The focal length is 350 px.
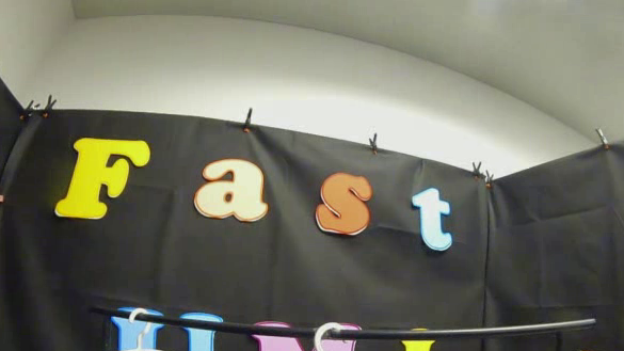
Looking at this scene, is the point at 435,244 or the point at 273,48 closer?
the point at 435,244

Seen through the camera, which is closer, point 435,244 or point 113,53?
point 435,244

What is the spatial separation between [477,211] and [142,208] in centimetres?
127.2

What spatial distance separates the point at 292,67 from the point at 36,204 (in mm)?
1642

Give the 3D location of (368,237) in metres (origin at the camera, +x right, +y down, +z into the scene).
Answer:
(0.195, 0.237, 1.139)

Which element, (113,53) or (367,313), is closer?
(367,313)

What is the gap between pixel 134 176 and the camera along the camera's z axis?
3.335ft

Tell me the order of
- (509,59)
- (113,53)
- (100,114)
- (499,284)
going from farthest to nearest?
(509,59) → (113,53) → (100,114) → (499,284)

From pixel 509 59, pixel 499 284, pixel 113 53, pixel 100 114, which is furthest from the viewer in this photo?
pixel 509 59

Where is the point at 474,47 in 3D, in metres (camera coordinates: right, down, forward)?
(1.138, -1.120, 2.128)

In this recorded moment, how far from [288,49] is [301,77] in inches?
12.44

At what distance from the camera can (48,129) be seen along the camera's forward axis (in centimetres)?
101.3

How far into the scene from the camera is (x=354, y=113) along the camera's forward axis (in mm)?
1937

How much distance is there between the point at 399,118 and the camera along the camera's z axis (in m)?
1.984

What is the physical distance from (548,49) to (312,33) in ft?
5.602

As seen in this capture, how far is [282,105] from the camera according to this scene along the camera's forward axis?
6.089 feet

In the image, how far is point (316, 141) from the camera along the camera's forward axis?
1.304 meters

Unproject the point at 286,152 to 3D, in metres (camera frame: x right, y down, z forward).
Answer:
(-0.092, -0.099, 1.236)

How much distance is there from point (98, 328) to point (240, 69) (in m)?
1.703

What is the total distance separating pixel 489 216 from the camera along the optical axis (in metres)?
1.252

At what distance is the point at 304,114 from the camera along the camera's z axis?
1.853 metres

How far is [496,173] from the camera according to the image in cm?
153.0

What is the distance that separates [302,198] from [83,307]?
0.809 meters
